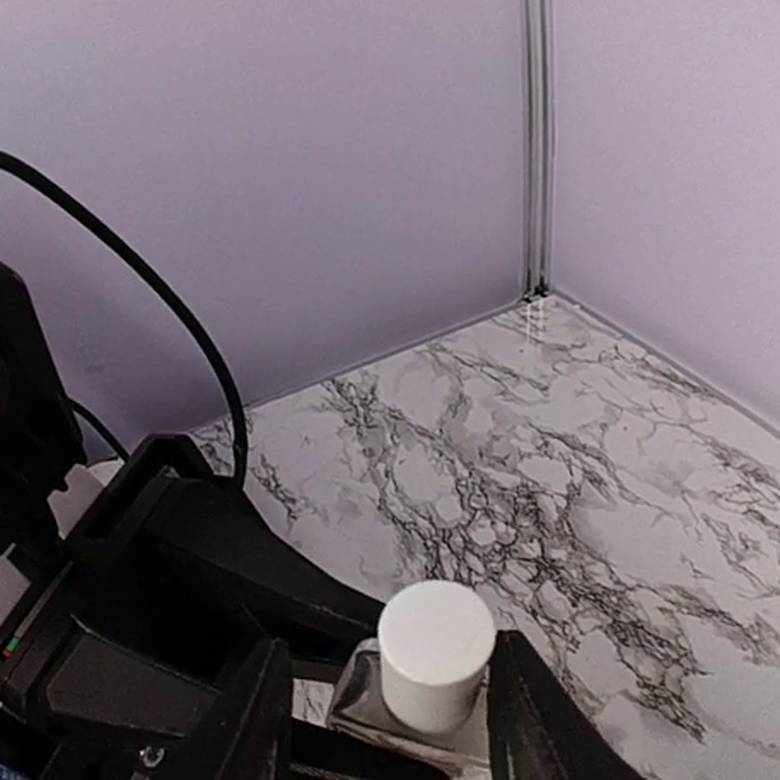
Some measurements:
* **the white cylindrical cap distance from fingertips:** 2.9 centimeters
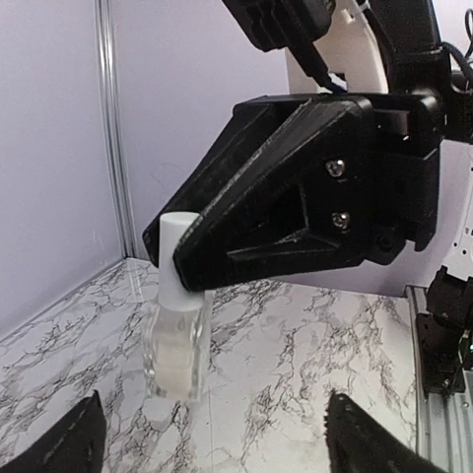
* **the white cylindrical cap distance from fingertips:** 4.1 centimeters
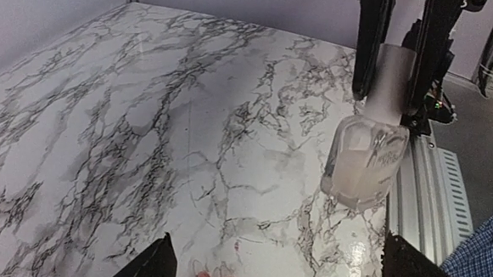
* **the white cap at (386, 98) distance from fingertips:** 6.8 centimeters
